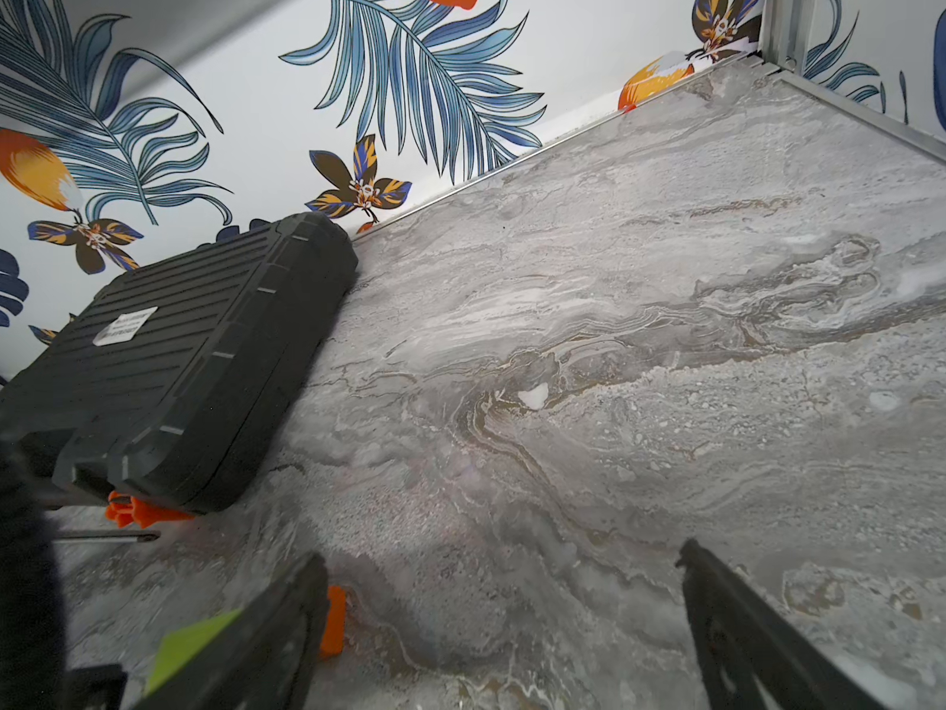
How far does the TCP still need to travel forward to reach the level of the black case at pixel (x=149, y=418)? Measure in millimeters.

159

If I wanted my jaws lined up with the black case, how far would I slide sideways? Measure in millimeters.

left by 249

